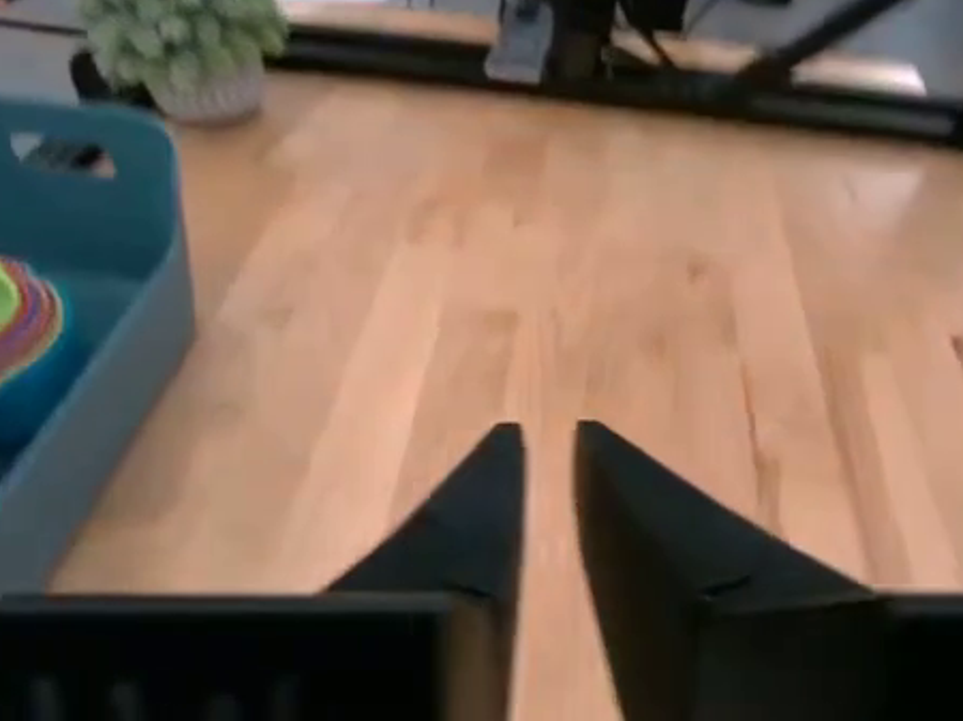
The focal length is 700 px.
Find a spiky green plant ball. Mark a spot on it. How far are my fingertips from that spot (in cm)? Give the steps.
Where the fingertips would meet: at (551, 464), depth ≈ 11.0 cm
Spiky green plant ball: at (185, 18), depth ≈ 49.8 cm
Ahead = object depth - fingertip depth = 49.8 - 11.0 = 38.8 cm
Right of the fingertips ≈ -22.9 cm
Down from the fingertips ≈ -25.4 cm
Straight-line distance = sqrt(ahead^2 + right^2 + down^2) = sqrt(38.8^2 + (-22.9)^2 + (-25.4)^2) = 51.7 cm
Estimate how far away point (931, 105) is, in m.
0.66
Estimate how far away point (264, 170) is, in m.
0.55
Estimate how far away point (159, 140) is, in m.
0.36
